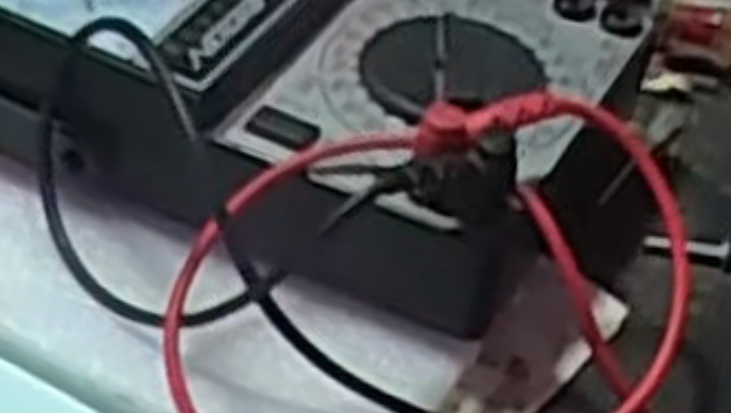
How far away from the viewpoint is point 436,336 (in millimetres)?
382

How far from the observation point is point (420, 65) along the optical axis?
1.317 ft

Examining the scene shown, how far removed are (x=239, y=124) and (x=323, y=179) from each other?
0.024 m

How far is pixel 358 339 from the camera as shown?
37.7cm

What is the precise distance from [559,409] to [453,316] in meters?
0.032

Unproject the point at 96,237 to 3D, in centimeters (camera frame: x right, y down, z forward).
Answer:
(-6.5, 0.7, 39.2)

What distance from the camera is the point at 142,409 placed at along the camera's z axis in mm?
357

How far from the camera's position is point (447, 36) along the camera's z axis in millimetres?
410

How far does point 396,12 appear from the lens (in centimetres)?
42.2

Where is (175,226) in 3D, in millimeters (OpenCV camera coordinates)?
(-46, 5, 395)

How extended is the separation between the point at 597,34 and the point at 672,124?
0.176 feet

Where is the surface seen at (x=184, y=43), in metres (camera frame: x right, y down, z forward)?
(-0.043, -0.039, 0.386)

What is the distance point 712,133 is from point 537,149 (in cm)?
9.4

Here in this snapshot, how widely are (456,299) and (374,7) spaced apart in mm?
86

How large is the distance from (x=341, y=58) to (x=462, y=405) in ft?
0.296

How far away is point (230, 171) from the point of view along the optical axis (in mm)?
382

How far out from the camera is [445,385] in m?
0.380

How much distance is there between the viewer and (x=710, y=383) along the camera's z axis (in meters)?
0.399
